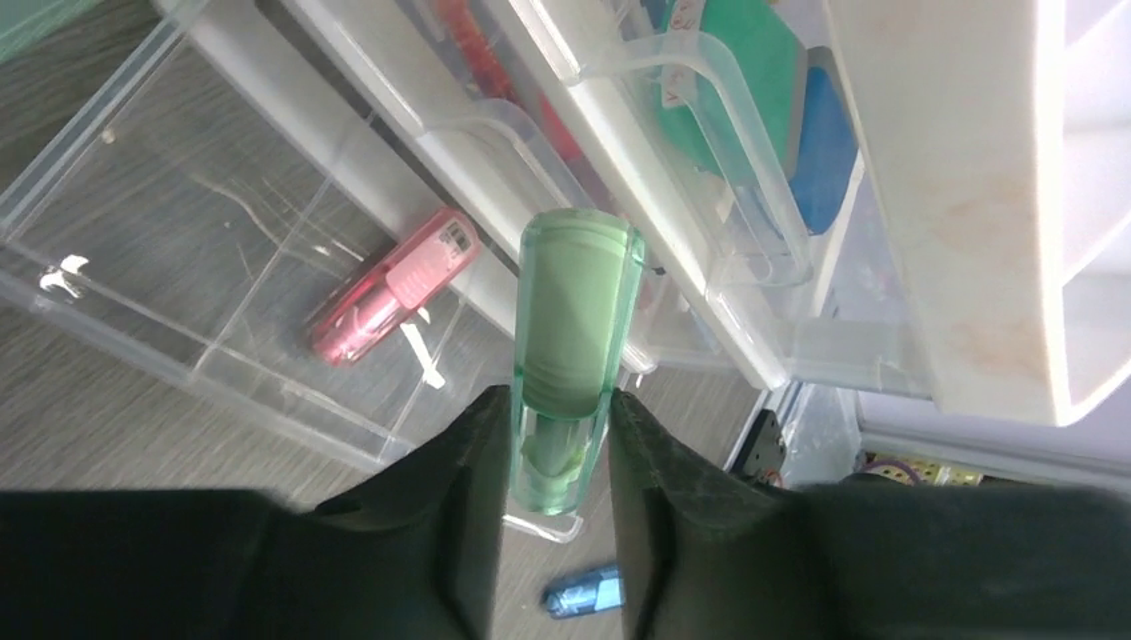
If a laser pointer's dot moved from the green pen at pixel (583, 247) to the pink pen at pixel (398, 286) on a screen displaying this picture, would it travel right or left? Left
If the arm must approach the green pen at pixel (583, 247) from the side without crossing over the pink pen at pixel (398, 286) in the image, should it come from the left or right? Right
